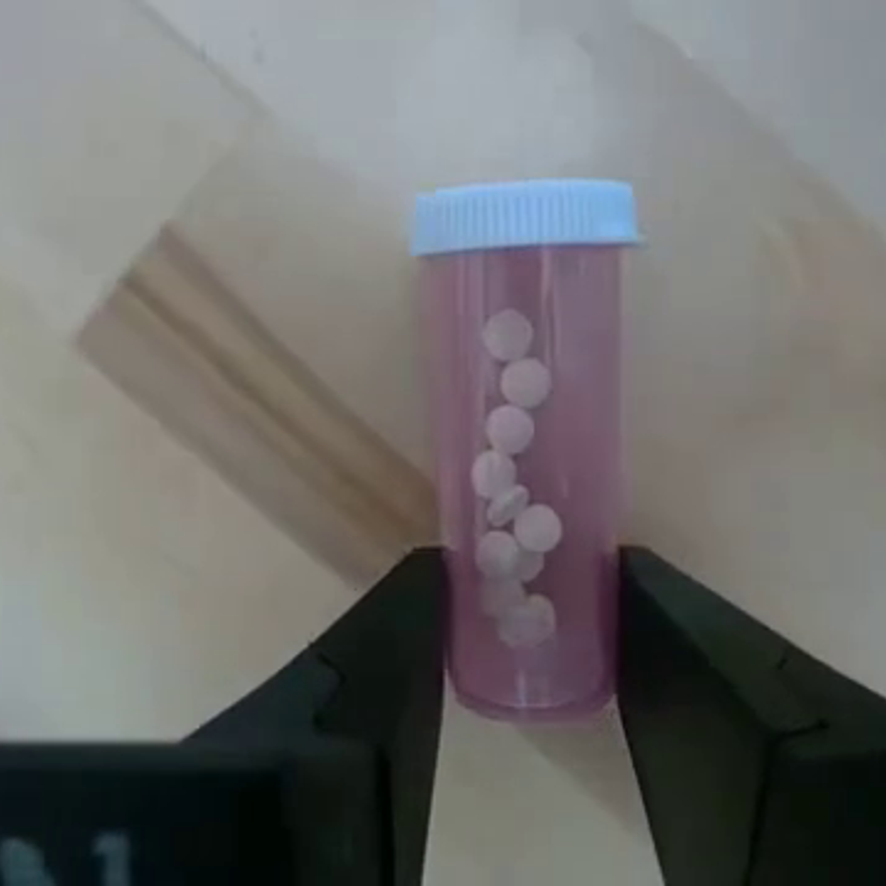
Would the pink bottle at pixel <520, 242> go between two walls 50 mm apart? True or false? True.
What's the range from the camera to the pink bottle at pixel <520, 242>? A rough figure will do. The depth is 86 mm.
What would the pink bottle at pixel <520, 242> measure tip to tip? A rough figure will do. 63 mm.
